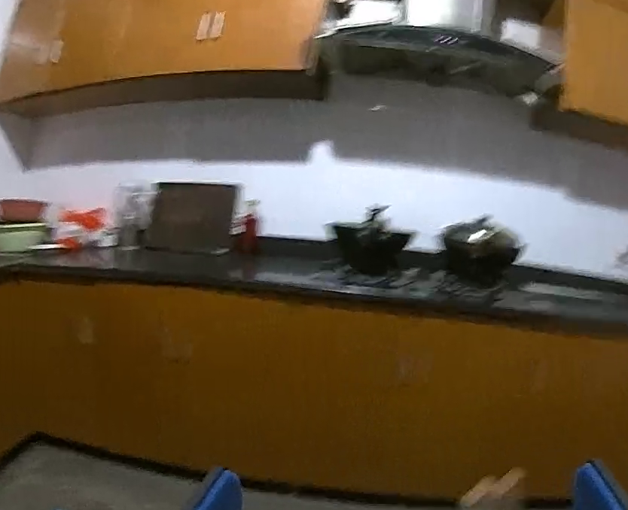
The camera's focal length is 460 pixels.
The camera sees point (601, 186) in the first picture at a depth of 1.80 m.
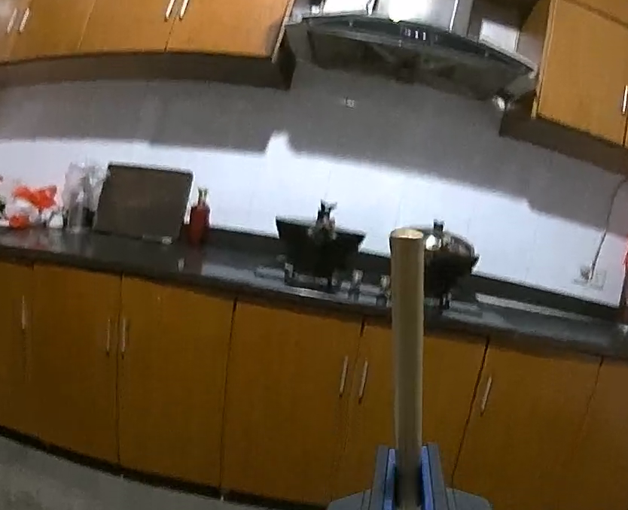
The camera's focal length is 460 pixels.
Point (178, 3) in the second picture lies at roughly 1.54 m from the camera.
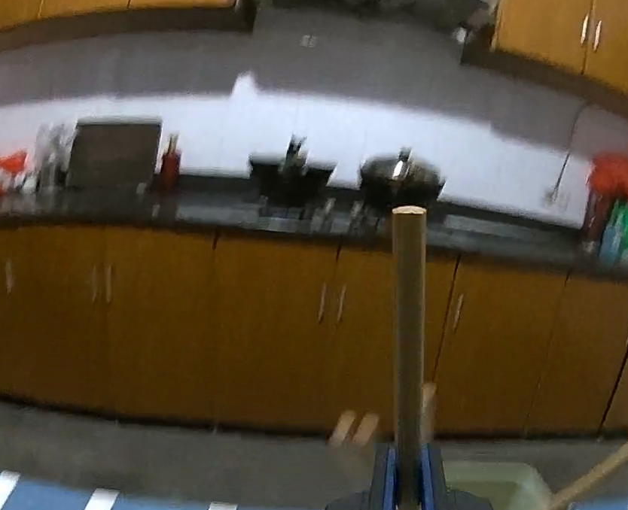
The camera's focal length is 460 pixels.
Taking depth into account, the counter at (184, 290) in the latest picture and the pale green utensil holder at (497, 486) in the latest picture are 1.30 m apart.
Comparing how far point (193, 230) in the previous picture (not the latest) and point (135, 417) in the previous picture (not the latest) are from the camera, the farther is point (193, 230) in the previous picture (not the latest).
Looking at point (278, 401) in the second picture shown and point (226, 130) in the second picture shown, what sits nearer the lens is point (278, 401) in the second picture shown.
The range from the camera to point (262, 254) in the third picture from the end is 1.99 m.
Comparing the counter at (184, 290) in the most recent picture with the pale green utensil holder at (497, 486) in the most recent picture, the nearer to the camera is the pale green utensil holder.
